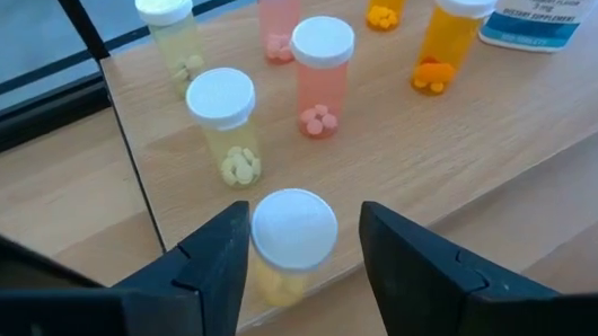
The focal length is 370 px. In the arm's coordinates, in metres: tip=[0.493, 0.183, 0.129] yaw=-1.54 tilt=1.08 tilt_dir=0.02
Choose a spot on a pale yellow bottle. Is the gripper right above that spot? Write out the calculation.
Pale yellow bottle: at (293, 240)
Where the gripper would land: (301, 229)
Gap right in the picture ≈ -0.002 m
Gap up in the picture ≈ -0.003 m
Picture right, in the arm's axes = (cos(yaw), sin(yaw)) = (cos(-1.54), sin(-1.54)) = (0.031, -1.000)
Picture up, in the arm's axes = (-sin(yaw), cos(yaw)) = (1.000, 0.031)
Move = gap right × picture right + gap up × picture up = -0.002 × (0.031, -1.000) + (-0.003) × (1.000, 0.031) = (-0.003, 0.002) m
Goal = tip + move = (0.493, 0.183) + (-0.003, 0.002) = (0.490, 0.185) m
Distance to move = √((-0.003)² + 0.002²) = 0.004 m
Lined up (within 0.02 m)? 0.004 < 0.02, so yes
